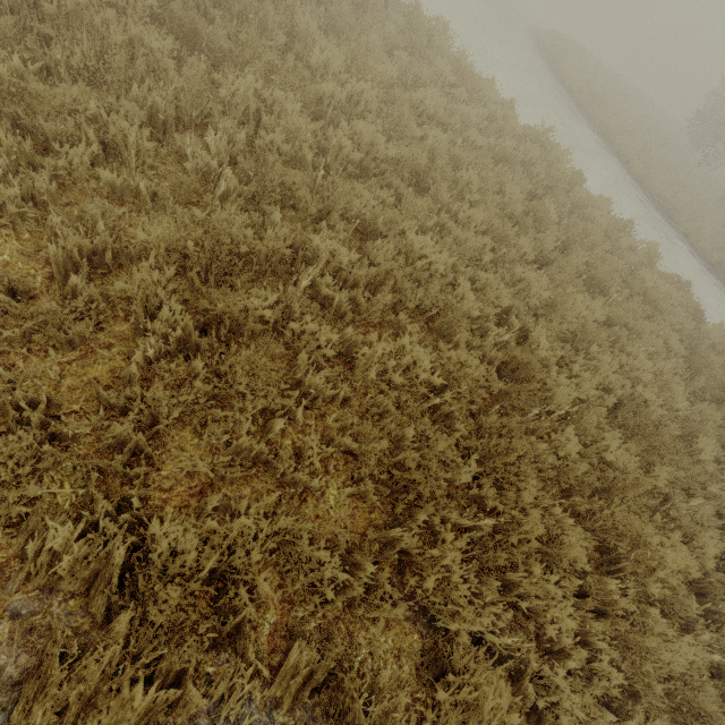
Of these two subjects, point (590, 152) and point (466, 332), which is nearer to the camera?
point (466, 332)

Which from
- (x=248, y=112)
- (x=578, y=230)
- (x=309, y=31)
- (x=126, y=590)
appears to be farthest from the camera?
(x=578, y=230)

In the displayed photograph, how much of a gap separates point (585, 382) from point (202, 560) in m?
5.24

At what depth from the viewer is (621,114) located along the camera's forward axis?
2073 cm

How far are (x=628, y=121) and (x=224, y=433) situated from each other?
2607 cm

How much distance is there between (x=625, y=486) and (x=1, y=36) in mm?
8525

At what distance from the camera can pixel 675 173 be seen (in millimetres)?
19938

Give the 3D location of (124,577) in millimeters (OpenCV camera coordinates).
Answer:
(-1480, 1332, 2250)

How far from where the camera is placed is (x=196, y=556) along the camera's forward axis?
224 cm

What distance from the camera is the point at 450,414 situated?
4141 mm

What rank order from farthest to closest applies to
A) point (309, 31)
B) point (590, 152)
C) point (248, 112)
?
point (590, 152) → point (309, 31) → point (248, 112)

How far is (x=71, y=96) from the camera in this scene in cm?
347

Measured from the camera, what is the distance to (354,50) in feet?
22.5

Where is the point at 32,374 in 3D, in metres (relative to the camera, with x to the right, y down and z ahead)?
(-2.29, 0.08, 2.51)

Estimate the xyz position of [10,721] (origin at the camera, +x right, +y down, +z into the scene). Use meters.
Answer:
(-1.53, 1.56, 1.58)

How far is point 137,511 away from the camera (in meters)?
2.39

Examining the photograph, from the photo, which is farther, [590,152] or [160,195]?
[590,152]

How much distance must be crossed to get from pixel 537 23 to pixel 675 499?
108 feet

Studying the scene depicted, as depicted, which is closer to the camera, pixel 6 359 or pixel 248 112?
pixel 6 359

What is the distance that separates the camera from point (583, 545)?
3975 mm

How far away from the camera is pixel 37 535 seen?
2.09 metres

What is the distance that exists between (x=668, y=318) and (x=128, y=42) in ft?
37.2
